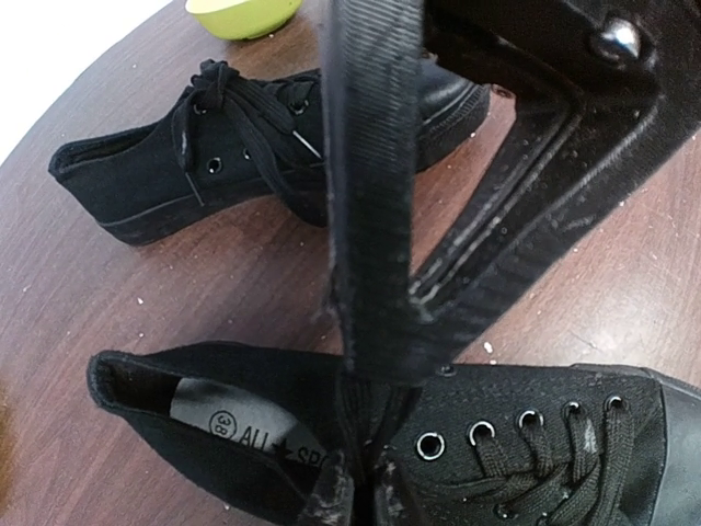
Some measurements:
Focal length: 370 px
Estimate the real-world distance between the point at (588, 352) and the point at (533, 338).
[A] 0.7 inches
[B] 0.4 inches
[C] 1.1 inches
[C]
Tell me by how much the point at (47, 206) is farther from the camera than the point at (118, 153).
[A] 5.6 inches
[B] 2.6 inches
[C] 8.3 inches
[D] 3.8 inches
[D]
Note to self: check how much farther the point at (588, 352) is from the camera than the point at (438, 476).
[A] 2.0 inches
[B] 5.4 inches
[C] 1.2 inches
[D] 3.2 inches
[A]
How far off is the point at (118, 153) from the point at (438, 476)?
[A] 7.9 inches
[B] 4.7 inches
[A]
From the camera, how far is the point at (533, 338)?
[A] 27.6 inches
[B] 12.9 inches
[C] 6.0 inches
[C]
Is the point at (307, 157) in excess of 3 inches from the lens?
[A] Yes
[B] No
[A]
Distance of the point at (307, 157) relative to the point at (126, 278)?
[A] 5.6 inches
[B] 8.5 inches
[A]
